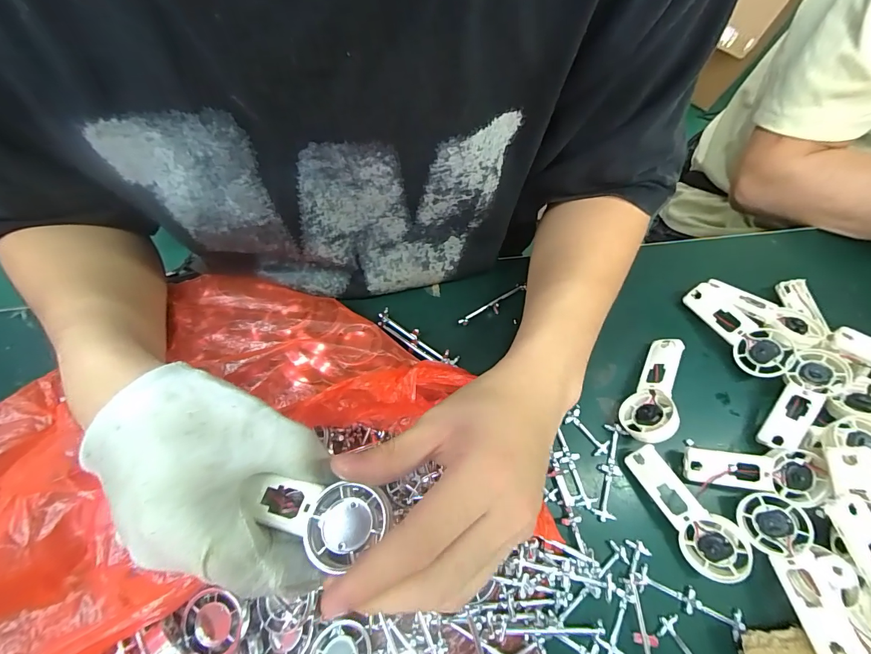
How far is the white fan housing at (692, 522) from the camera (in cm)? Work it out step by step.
Edge pixels: (624, 460), (748, 576)
Actual size ~ 12.1 cm
Size in pixels = sqrt((748 - 624)**2 + (576 - 460)**2) = 170 px
Focal length ~ 390 px
Depth = focal length * actual size / size in pixels = 390 * 12.1 / 170 = 27.8 cm
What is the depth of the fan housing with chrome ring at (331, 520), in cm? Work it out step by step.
Edge pixels: (256, 520), (391, 520)
Actual size ~ 6.4 cm
Size in pixels = 391 - 256 = 135 px
Depth = focal length * actual size / size in pixels = 390 * 6.4 / 135 = 18.5 cm
